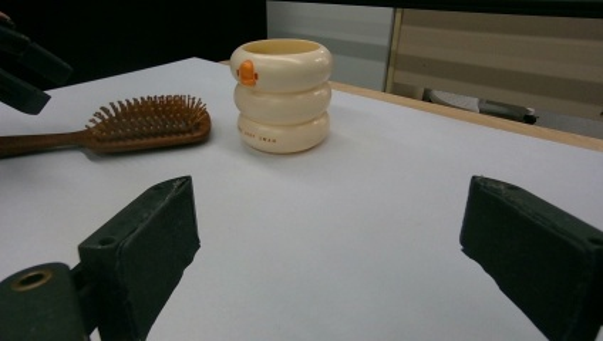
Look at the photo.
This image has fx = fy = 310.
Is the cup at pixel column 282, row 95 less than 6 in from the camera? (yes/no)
no
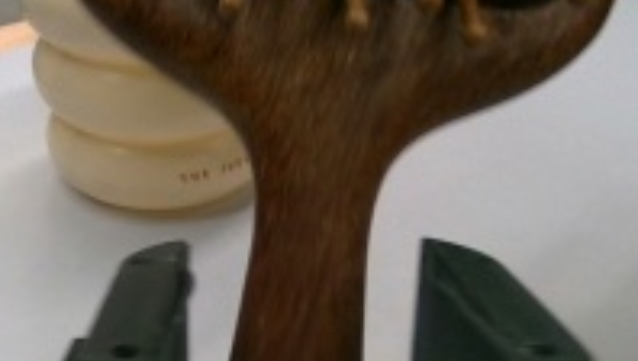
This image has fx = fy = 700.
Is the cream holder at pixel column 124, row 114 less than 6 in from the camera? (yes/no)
no
